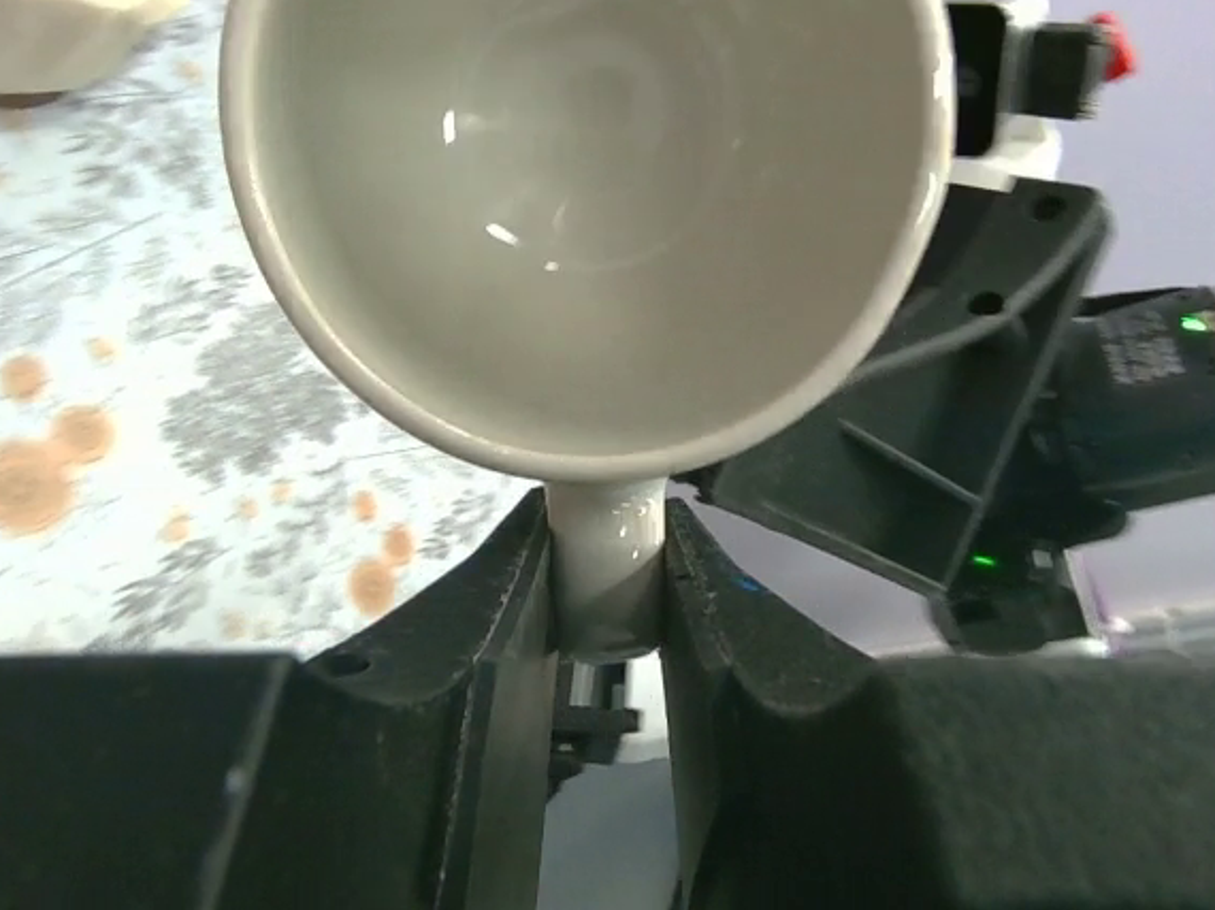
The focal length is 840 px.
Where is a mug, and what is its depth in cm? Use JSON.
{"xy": [587, 167], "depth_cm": 12.0}
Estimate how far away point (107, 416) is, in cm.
44.0
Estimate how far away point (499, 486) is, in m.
0.713
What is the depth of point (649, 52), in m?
0.114
